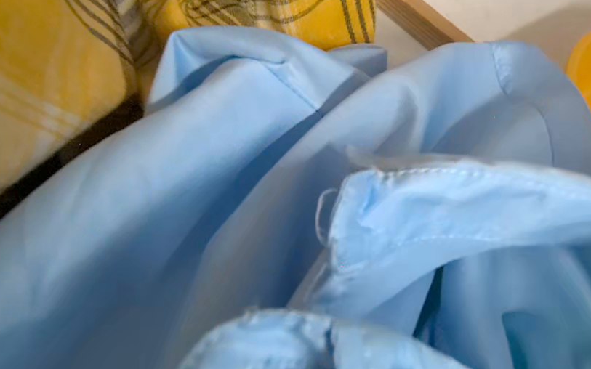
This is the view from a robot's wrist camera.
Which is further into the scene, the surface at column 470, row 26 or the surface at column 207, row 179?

The surface at column 470, row 26, I'd say.

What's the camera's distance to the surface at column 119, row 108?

Looks like 20.8cm.

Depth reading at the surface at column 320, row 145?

The camera is 17.0cm from the surface at column 320, row 145.

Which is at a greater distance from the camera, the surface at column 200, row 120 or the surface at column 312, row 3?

I think the surface at column 312, row 3.

